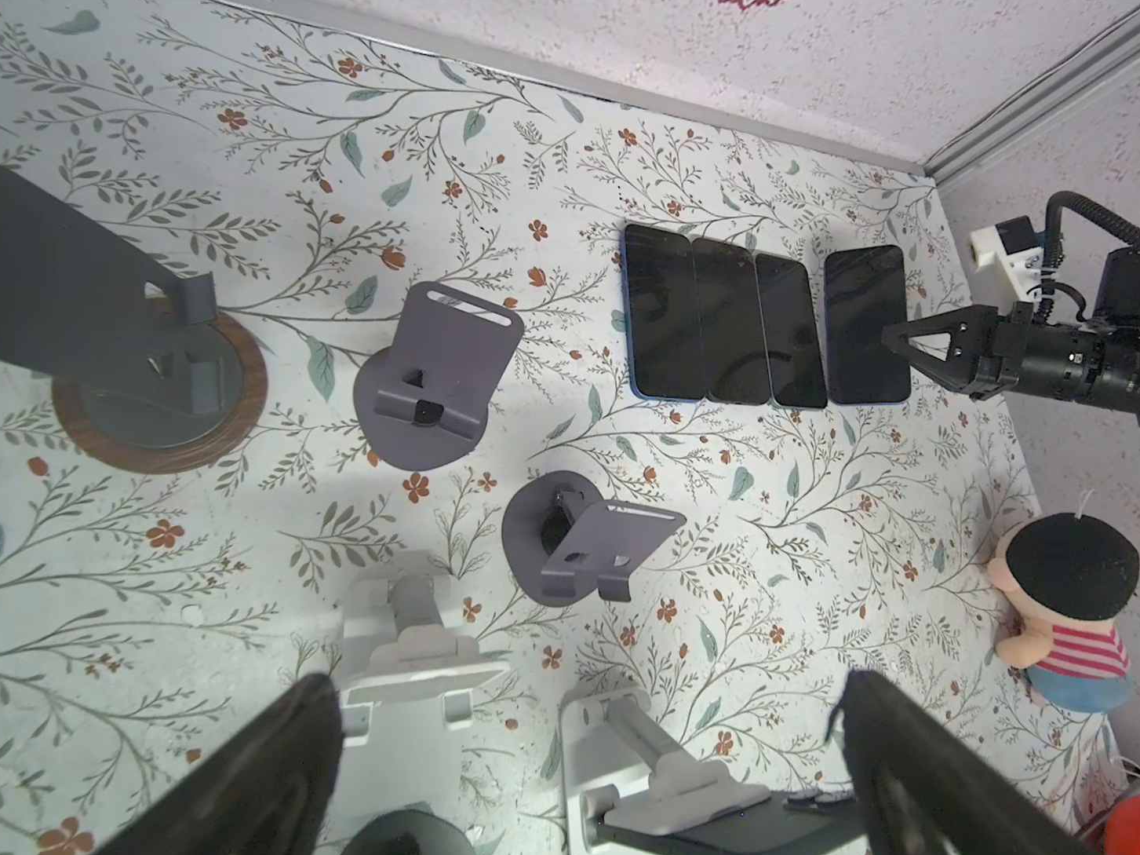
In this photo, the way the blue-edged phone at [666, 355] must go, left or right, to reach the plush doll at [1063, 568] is right.
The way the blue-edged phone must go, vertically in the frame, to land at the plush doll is down.
